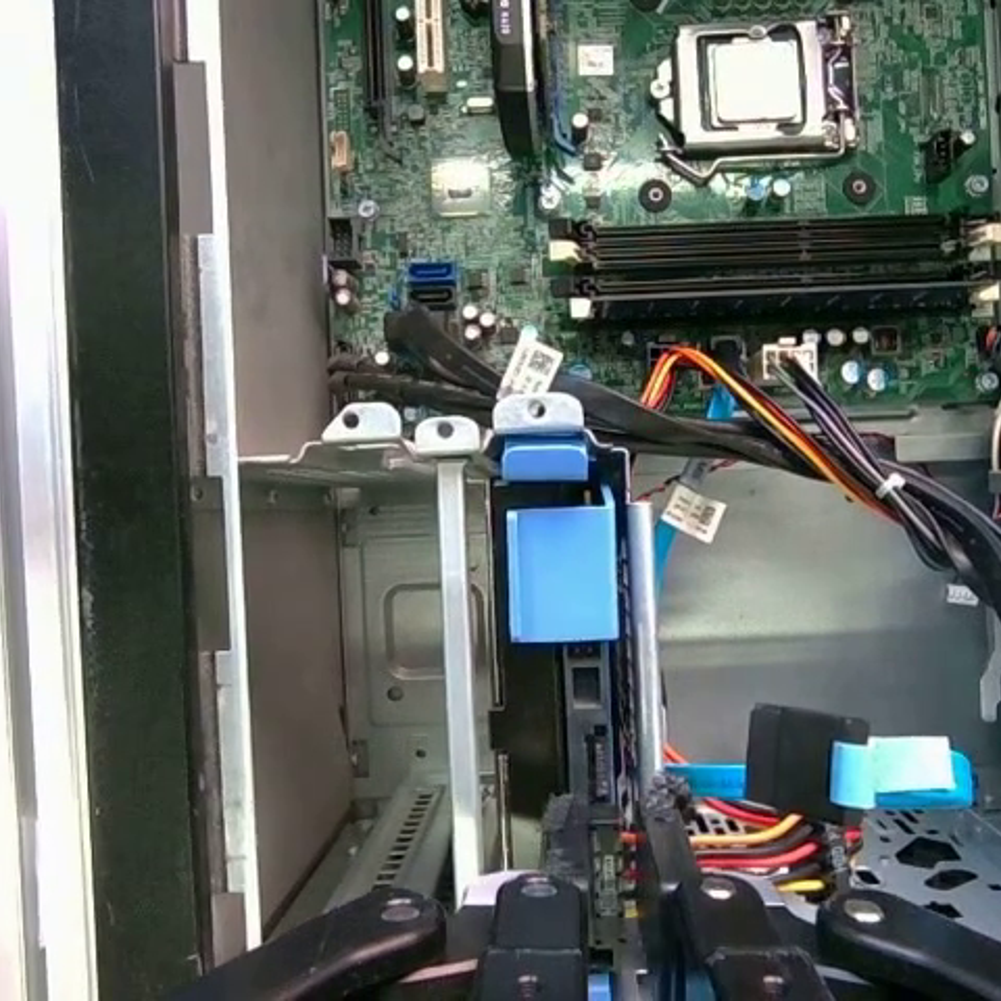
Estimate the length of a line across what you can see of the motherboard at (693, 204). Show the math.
Real size ~ 24.4 cm
Edge pixels: (328, 204), (993, 204)
Size in pixels = 993 - 328 = 665 px
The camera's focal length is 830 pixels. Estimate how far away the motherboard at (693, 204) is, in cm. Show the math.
Distance = focal length * real size / size in pixels = 830 * 24.4 / 665 = 30.5 cm
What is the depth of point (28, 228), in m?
0.32
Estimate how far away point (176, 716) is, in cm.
14.3
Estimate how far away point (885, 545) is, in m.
0.32
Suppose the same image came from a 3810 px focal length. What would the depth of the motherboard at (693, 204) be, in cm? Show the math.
Distance = focal length * real size / size in pixels = 3810 * 24.4 / 665 = 139.8 cm
